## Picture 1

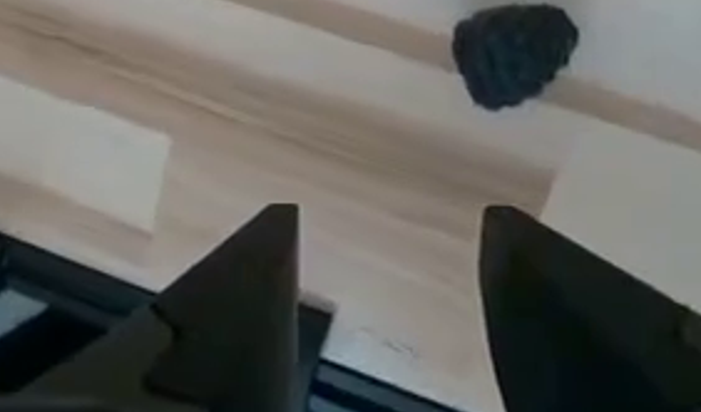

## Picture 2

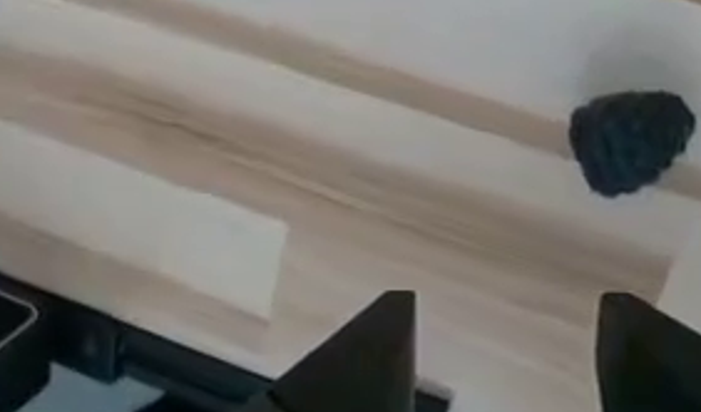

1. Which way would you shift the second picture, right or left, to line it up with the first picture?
Left
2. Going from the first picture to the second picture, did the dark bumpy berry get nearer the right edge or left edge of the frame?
Right edge
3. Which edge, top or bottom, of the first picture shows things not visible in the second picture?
Bottom
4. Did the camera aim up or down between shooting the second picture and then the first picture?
Down
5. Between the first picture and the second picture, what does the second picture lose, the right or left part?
Right
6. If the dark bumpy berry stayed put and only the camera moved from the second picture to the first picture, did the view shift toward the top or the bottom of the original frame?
The bottom
